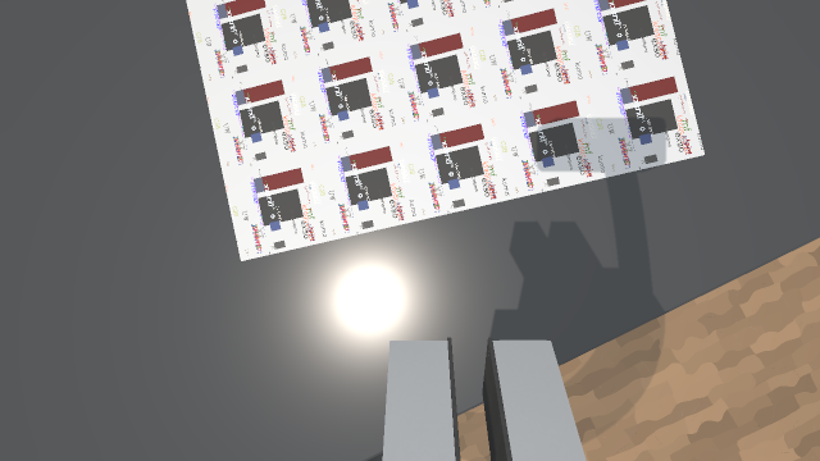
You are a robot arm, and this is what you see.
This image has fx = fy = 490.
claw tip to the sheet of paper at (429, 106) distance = 0.233 m
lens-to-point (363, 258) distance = 0.314 m
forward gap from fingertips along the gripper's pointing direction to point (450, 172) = 0.206 m
